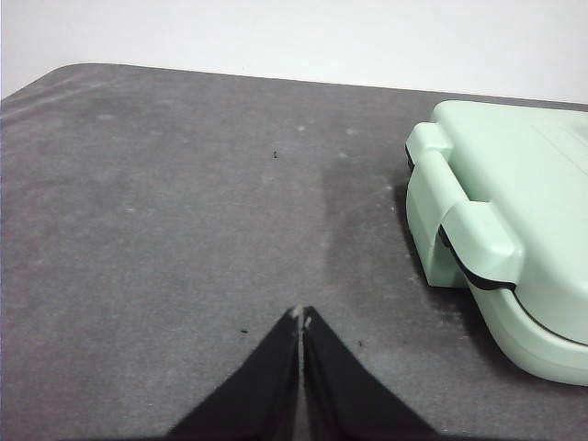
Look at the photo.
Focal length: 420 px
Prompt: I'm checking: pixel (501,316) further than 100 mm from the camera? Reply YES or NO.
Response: YES

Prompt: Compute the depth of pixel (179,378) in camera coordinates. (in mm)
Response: about 229 mm

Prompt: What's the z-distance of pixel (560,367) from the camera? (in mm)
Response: about 209 mm

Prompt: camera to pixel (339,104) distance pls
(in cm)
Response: about 60.6 cm

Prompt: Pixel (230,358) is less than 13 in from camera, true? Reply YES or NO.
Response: YES

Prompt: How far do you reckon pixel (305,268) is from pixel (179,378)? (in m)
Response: about 0.118 m

